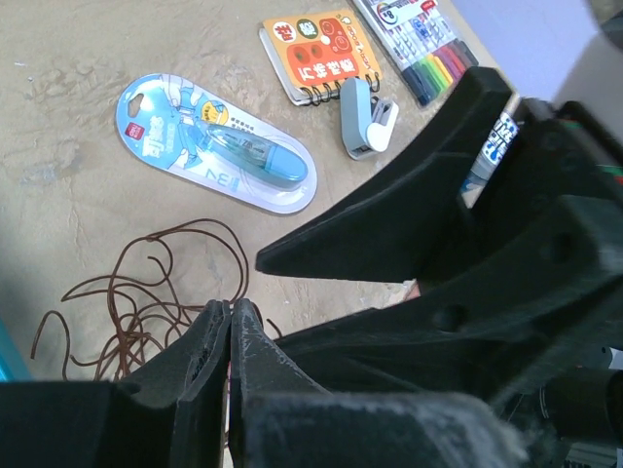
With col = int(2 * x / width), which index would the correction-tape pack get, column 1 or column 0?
Column 0
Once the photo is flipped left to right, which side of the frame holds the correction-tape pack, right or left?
Right
